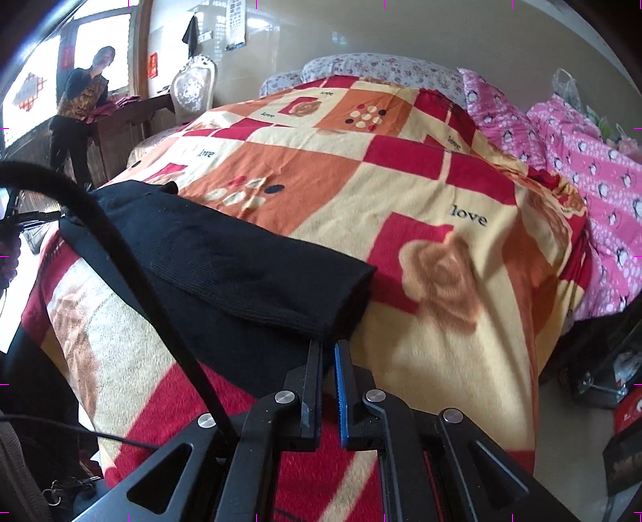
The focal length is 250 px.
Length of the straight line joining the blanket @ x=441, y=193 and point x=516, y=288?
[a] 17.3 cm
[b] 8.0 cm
a
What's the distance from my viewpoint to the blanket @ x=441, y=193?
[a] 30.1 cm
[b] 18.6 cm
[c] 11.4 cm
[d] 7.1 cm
a
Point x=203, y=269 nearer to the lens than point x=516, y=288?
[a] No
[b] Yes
b
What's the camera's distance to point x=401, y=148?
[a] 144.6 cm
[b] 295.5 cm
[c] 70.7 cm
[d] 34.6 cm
d
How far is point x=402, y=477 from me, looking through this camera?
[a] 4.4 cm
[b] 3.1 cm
a
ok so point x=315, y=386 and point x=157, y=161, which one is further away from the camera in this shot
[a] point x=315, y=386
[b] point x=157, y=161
b
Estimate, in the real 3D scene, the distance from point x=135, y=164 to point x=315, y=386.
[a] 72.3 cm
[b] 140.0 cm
a
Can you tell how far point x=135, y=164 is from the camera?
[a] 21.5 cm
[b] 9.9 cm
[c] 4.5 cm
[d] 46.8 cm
d
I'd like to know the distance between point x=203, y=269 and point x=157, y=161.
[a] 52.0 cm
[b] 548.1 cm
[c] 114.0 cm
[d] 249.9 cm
a
